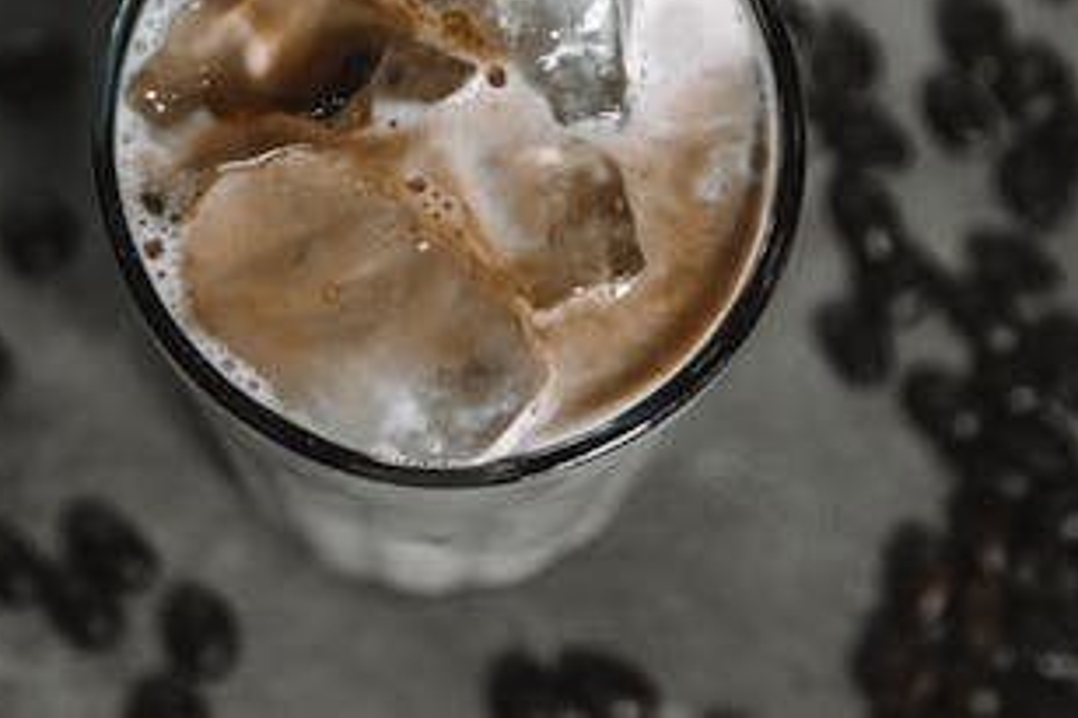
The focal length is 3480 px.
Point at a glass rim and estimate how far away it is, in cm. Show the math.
Pixel: (596, 432)
Opposite edges: (92, 145), (799, 208)
Size in pixels = sqrt((799 - 92)^2 + (208 - 145)^2) = 710 px
Physical size ≈ 8.1 cm
Distance from the camera = focal length * physical size / size in pixels = 3480 * 8.1 / 710 = 39.7 cm
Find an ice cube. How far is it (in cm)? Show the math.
Pixel: (358, 309)
Opposite edges: (204, 197), (516, 425)
Size in pixels = sqrt((516 - 204)^2 + (425 - 197)^2) = 386 px
Physical size ≈ 4.4 cm
Distance from the camera = focal length * physical size / size in pixels = 3480 * 4.4 / 386 = 39.7 cm
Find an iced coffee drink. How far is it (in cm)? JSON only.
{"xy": [449, 180], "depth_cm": 40.5}
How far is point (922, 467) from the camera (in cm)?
49.3
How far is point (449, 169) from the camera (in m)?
0.405
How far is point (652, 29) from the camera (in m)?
0.412
